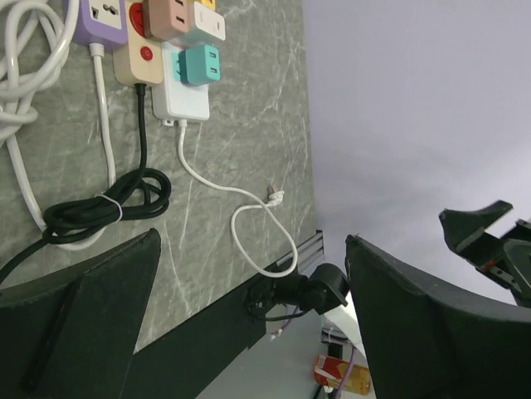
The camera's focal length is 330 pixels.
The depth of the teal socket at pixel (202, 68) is 38.7 centimetres.
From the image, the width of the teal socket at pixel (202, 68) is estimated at 4.8 centimetres.
